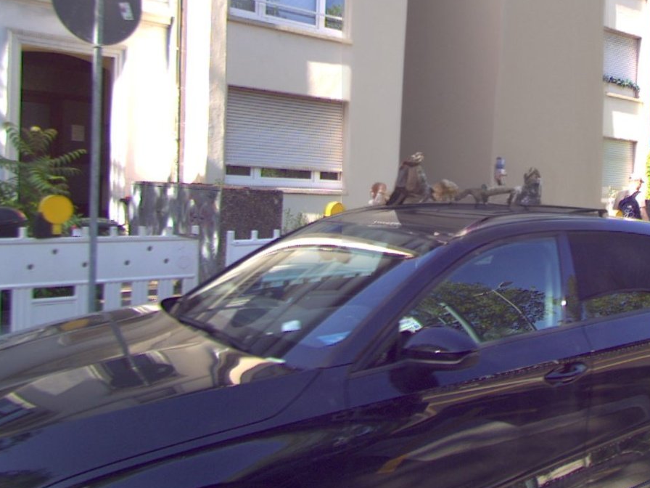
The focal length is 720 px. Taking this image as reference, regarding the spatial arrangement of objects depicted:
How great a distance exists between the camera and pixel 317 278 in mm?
2990

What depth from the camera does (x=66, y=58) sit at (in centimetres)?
1486

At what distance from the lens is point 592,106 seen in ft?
58.1

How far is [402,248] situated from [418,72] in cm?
1346

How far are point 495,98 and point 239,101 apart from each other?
674 centimetres

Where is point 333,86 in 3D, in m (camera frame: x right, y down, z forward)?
(0.18, -2.86, 13.72)

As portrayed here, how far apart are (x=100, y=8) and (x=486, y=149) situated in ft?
42.3

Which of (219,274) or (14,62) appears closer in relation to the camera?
(219,274)

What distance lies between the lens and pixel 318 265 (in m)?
2.97

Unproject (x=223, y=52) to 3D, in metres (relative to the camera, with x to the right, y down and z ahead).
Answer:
(-1.67, -3.11, 12.49)

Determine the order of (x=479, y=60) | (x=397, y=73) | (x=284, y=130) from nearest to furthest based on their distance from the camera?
(x=284, y=130) < (x=397, y=73) < (x=479, y=60)

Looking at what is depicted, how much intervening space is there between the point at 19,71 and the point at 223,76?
4.42m

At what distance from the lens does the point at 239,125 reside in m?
13.0

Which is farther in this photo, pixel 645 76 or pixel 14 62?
pixel 645 76

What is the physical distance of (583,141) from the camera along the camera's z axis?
17743mm

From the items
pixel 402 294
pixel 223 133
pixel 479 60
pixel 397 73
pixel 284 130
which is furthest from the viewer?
pixel 479 60

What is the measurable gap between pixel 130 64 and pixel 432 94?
5.83m

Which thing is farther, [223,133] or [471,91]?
[471,91]

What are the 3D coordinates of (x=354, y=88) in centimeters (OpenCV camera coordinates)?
(59, -290, 1397)

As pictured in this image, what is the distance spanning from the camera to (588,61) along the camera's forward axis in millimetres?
17750

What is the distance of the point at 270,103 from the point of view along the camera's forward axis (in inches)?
523

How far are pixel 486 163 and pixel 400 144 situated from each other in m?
2.68

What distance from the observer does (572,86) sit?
17.3 metres
